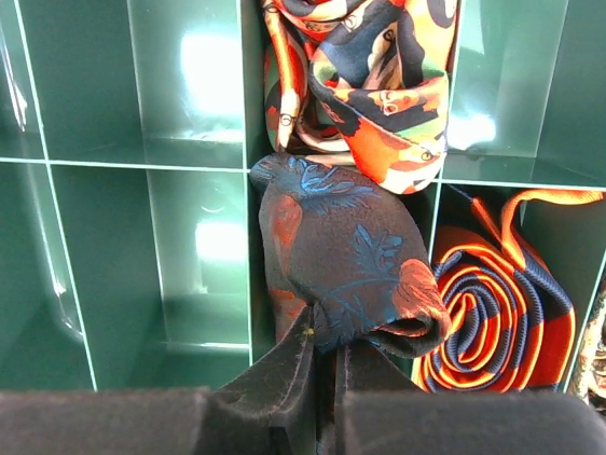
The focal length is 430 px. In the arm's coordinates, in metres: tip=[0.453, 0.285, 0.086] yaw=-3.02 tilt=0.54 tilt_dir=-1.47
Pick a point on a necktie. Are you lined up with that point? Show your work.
Necktie: pixel (370, 58)
Where the gripper would land: (333, 257)
Gap right in the picture ≈ 0.013 m
Gap up in the picture ≈ 0.082 m
Picture right, in the arm's axes = (cos(yaw), sin(yaw)) = (cos(-3.02), sin(-3.02)) = (-0.993, -0.121)
Picture up, in the arm's axes = (-sin(yaw), cos(yaw)) = (0.121, -0.993)
Move = gap right × picture right + gap up × picture up = 0.013 × (-0.993, -0.121) + 0.082 × (0.121, -0.993) = (-0.003, -0.083) m
New position = tip + move = (0.453, 0.285) + (-0.003, -0.083) = (0.450, 0.202) m
Distance to move = √((-0.003)² + (-0.083)²) = 0.083 m
Lined up (within 0.02 m)? 0.083 ≥ 0.02, so no
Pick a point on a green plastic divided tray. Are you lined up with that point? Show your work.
Green plastic divided tray: pixel (133, 135)
Where the gripper would land: (333, 257)
Gap right in the picture ≈ -0.083 m
Gap up in the picture ≈ 0.060 m
Picture right, in the arm's axes = (cos(yaw), sin(yaw)) = (cos(-3.02), sin(-3.02)) = (-0.993, -0.121)
Picture up, in the arm's axes = (-sin(yaw), cos(yaw)) = (0.121, -0.993)
Move = gap right × picture right + gap up × picture up = -0.083 × (-0.993, -0.121) + 0.060 × (0.121, -0.993) = (0.090, -0.050) m
New position = tip + move = (0.453, 0.285) + (0.090, -0.050) = (0.543, 0.235) m
Distance to move = √(0.090² + (-0.050)²) = 0.103 m
Lined up (within 0.02 m)? 0.103 ≥ 0.02, so no
